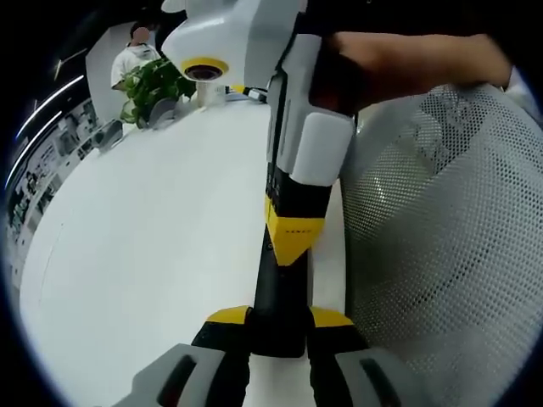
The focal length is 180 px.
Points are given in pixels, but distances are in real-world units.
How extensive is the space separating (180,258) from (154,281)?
0.121 feet

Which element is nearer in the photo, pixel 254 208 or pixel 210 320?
pixel 210 320

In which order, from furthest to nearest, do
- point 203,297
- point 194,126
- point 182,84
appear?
point 182,84, point 194,126, point 203,297

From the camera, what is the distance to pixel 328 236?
0.161 metres

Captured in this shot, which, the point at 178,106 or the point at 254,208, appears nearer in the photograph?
the point at 254,208

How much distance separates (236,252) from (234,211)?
0.160 ft

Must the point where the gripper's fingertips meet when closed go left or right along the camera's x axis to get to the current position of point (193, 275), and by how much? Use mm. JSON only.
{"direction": "left", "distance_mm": 74}

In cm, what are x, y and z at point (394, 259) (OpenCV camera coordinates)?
(9.3, 3.7, 12.1)

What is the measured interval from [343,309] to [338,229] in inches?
2.97

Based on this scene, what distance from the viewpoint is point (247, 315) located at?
0.299ft

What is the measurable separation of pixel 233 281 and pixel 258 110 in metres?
0.416

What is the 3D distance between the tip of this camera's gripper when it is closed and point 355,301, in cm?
7.0

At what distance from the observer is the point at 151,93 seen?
35.4 cm

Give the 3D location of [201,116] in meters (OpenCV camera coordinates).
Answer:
(-0.217, -0.273, 0.409)

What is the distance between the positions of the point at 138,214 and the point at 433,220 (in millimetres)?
315

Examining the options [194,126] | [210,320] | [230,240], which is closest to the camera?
[210,320]

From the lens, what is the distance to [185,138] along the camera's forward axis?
1.046 ft

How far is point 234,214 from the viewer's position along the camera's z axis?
0.183 metres

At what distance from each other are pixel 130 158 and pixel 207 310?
1.330ft

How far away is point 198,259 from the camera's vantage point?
149 mm

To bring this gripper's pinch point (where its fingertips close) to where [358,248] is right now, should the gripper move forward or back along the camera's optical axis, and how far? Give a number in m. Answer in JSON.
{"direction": "forward", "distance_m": 0.034}

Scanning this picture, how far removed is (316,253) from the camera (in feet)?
0.493

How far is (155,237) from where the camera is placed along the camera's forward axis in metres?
0.164

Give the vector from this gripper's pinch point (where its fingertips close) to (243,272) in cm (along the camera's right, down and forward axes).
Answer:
(-2.8, -0.2, 1.8)

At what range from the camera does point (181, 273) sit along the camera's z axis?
5.49 inches

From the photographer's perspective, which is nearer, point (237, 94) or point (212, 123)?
point (212, 123)

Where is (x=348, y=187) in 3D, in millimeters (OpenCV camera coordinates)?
(83, -32, 204)
